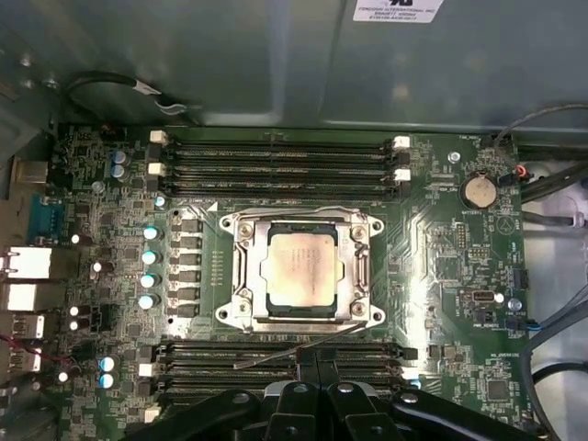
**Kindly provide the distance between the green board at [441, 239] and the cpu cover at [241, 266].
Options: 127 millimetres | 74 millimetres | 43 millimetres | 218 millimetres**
127 millimetres

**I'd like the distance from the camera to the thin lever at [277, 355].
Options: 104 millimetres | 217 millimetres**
217 millimetres

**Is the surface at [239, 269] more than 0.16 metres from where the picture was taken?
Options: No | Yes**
Yes

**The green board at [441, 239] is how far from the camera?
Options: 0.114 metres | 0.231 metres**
0.231 metres

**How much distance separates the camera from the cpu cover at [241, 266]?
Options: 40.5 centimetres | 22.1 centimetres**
22.1 centimetres

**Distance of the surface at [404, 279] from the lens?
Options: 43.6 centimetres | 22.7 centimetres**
22.7 centimetres

